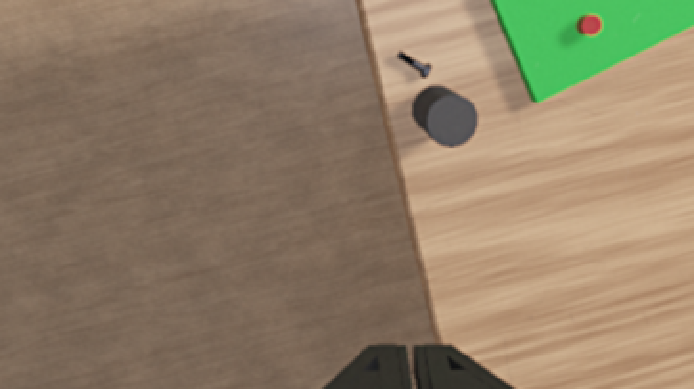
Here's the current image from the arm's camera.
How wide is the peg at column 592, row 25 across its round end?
0.01 m

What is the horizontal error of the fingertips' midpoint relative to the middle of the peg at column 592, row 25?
0.16 m

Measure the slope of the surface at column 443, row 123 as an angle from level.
0°

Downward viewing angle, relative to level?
73°

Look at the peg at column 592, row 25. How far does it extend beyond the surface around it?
0.01 m

